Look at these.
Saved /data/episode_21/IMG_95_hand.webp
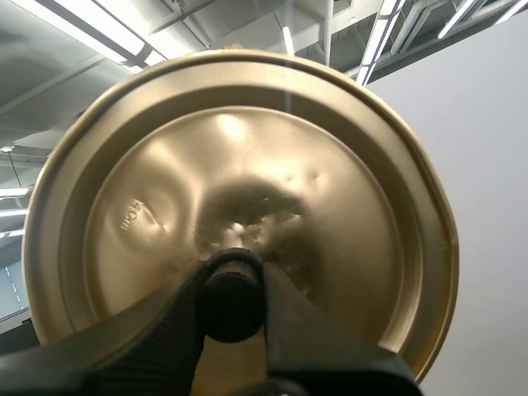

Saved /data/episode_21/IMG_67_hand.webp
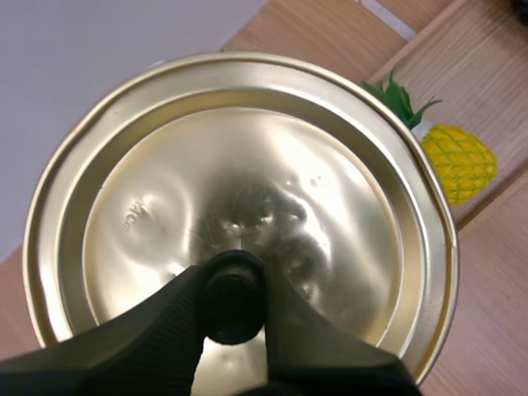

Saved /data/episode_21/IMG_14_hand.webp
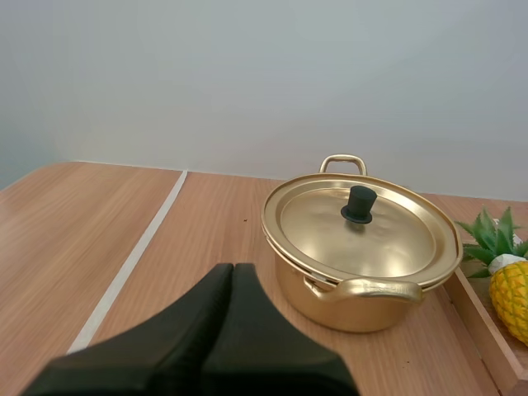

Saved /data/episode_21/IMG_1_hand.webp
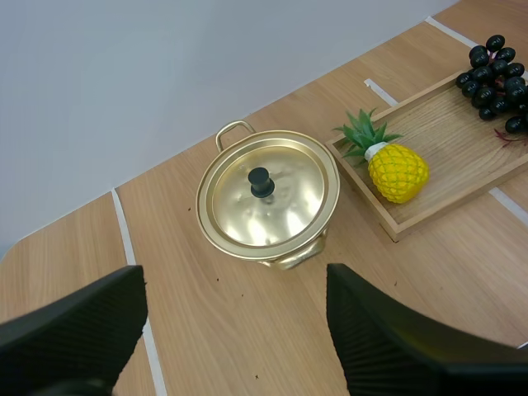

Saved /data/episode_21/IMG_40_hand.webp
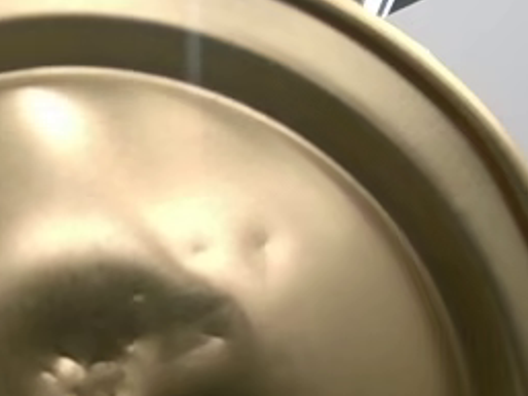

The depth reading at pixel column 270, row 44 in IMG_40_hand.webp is 0.16 m.
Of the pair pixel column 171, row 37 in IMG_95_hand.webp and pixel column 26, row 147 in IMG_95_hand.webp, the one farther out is pixel column 26, row 147 in IMG_95_hand.webp.
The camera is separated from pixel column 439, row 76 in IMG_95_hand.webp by 0.44 m.
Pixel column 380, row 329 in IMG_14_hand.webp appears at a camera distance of 0.26 m.
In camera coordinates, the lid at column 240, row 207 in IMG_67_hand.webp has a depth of 0.15 m.
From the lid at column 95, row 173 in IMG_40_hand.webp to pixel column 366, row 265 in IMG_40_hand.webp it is 0.06 m.
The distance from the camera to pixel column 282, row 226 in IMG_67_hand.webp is 0.15 m.
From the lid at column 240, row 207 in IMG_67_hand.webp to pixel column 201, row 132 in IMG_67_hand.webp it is 0.04 m.
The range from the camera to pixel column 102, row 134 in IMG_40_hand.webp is 0.16 m.
